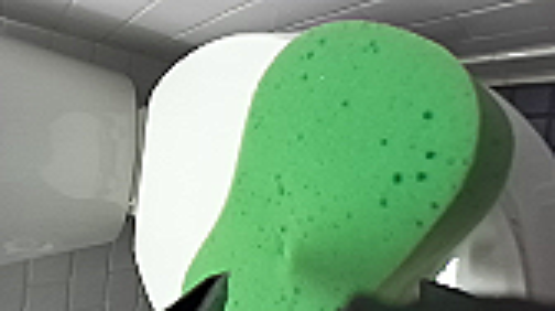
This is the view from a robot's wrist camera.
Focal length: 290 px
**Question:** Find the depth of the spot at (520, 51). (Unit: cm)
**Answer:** ~39.8 centimetres

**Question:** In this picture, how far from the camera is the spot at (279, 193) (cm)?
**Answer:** ~14.5 centimetres

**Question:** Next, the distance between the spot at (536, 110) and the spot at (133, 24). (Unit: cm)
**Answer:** ~69.6 centimetres

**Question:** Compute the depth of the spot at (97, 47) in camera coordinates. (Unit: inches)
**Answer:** ~25.0 inches

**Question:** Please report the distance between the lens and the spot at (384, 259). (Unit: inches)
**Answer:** ~4.2 inches

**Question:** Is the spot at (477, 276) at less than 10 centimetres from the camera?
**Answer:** no

